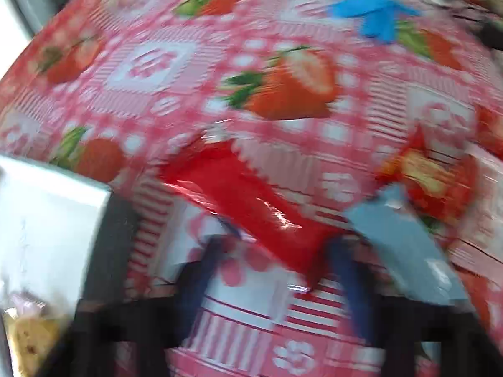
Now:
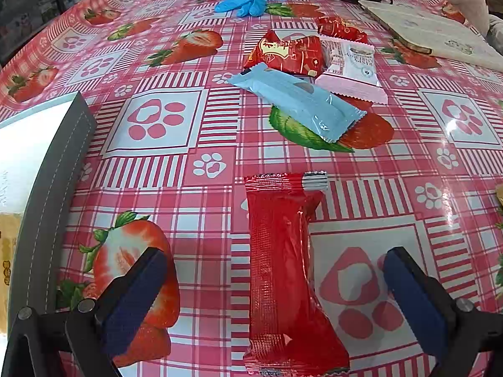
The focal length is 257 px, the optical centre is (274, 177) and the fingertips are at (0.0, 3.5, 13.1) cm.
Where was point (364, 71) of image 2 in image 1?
out of view
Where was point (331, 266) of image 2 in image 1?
out of view
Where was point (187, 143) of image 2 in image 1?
[271, 314]
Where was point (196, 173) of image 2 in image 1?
[276, 363]
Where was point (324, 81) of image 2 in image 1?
[463, 251]
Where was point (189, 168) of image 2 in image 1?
[269, 354]
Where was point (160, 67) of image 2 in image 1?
[244, 118]
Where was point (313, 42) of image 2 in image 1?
[467, 168]
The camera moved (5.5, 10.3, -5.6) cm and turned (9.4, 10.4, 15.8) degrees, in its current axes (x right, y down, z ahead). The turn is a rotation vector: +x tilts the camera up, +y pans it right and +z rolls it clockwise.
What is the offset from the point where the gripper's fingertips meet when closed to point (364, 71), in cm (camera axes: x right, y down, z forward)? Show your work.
Same point in image 1: out of view, so can't triangulate
Estimated depth ≈ 17.4 cm
Right of the camera ≈ 6.8 cm
Down from the camera ≈ -8.1 cm
Offset = (right, down, depth) − fingertips = (6.8, -8.1, 17.4) − (0.0, 3.5, 13.1) = (6.8, -11.6, 4.3) cm
If I closed now, would that point be between the fingertips? no
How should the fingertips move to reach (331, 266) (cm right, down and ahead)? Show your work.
Same point in image 1: out of view, so can't triangulate
Estimated depth ≈ 10.9 cm
Right of the camera ≈ 2.6 cm
Down from the camera ≈ 4.0 cm
Offset = (right, down, depth) − fingertips = (2.6, 4.0, 10.9) − (0.0, 3.5, 13.1) = (2.6, 0.5, -2.2) cm
If I closed now, would that point be between the fingertips? maybe
